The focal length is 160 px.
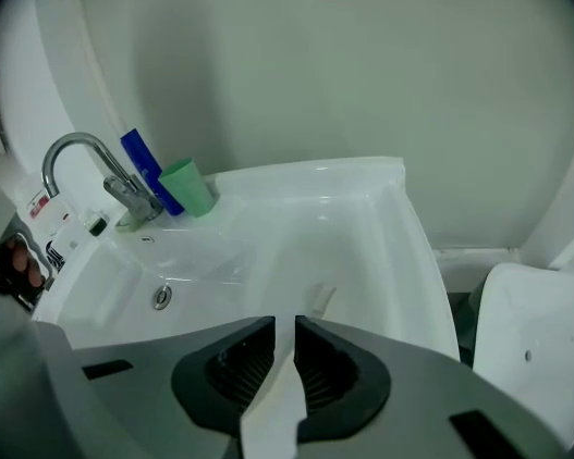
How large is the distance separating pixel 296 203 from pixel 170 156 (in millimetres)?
480

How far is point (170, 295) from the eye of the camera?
0.335m

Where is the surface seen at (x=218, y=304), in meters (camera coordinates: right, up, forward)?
(-0.135, -0.147, 0.292)

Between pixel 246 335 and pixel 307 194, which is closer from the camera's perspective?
pixel 246 335

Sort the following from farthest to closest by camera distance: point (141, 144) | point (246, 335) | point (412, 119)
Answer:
point (412, 119) → point (141, 144) → point (246, 335)

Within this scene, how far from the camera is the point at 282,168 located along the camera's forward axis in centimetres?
26.2

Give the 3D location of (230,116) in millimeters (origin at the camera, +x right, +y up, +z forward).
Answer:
(-136, 274, 343)

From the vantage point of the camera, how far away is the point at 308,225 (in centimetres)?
24.9

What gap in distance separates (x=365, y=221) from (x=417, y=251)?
0.283 ft

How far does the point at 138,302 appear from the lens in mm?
330

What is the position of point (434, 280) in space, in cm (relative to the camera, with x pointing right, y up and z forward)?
(14.4, -4.9, 12.6)

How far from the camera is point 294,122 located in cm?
33.3

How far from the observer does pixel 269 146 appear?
38.5cm

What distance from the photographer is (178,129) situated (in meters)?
0.381

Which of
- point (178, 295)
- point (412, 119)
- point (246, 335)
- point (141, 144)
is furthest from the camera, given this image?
point (178, 295)

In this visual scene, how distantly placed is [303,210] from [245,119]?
0.274 meters

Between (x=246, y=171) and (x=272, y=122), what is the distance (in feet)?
0.523

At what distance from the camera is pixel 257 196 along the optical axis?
0.290 metres

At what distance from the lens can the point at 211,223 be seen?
275mm

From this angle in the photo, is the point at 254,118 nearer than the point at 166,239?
No

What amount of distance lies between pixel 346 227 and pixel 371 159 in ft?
0.364

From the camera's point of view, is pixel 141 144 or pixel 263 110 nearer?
pixel 141 144

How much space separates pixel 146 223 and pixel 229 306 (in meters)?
0.274
